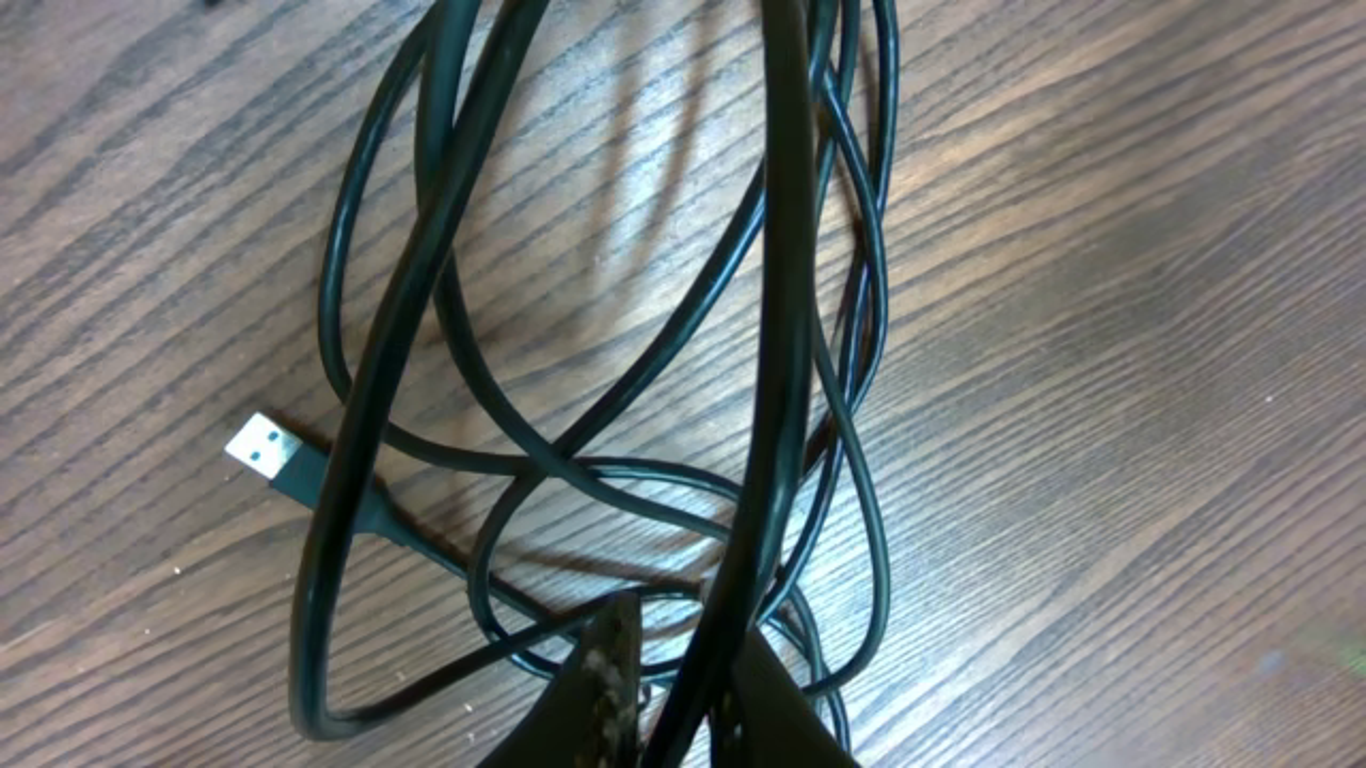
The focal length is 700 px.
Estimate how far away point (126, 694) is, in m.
0.184
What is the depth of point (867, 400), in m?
0.207
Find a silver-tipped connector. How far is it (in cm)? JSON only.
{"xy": [263, 446], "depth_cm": 17.2}
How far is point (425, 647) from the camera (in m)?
0.199
